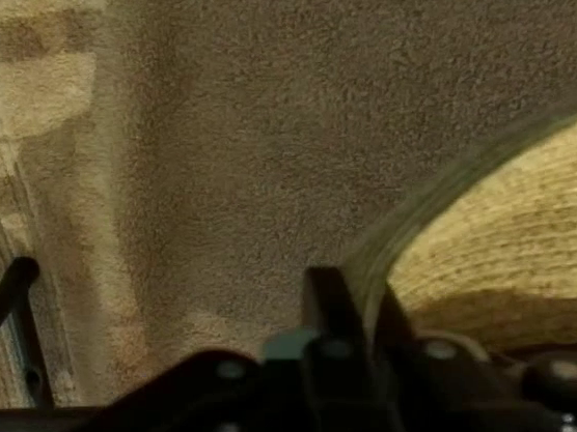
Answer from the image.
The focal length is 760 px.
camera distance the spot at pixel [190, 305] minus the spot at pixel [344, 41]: 2.3 inches.
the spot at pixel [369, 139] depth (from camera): 15.3 inches.
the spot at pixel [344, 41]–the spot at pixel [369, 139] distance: 2.0 inches.
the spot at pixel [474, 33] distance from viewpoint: 14.5 inches.
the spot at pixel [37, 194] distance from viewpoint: 15.9 inches.
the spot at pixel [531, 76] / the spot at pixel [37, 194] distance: 10.1 inches.
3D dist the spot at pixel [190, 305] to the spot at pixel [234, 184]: 3.1 inches.
